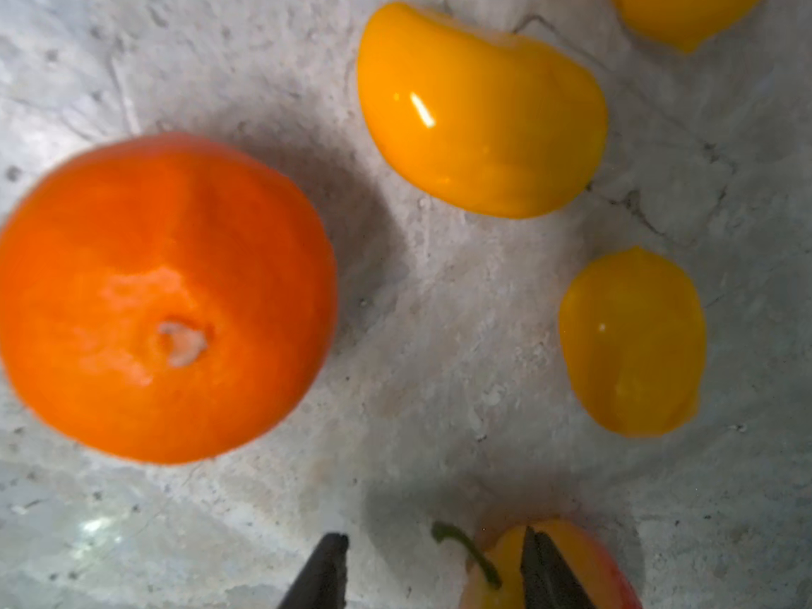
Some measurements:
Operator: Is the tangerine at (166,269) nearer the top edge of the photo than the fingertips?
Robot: yes
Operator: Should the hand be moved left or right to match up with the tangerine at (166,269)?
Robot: left
